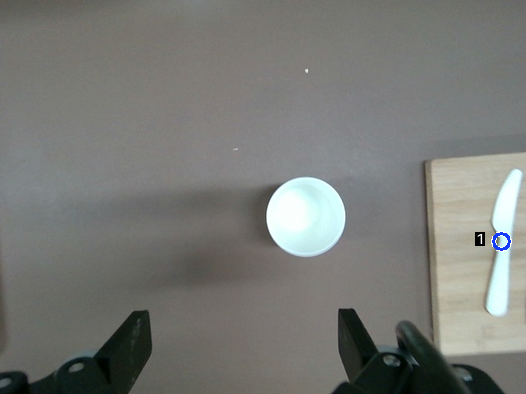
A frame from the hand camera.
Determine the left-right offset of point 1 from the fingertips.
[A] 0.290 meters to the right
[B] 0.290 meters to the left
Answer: [A] 0.290 meters to the right
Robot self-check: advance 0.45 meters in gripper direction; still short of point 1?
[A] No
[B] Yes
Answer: [A] No
